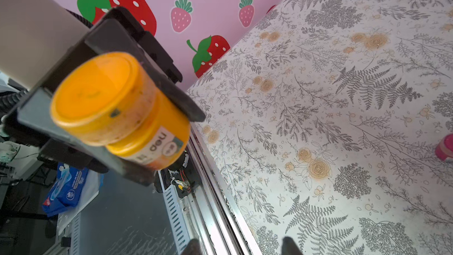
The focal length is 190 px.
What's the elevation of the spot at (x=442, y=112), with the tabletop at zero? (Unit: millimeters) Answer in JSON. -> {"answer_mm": 0}
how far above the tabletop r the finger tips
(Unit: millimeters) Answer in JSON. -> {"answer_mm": 290}
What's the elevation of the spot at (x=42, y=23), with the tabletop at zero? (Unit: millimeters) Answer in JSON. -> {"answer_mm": 378}
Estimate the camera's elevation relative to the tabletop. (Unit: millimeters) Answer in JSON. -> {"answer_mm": 387}
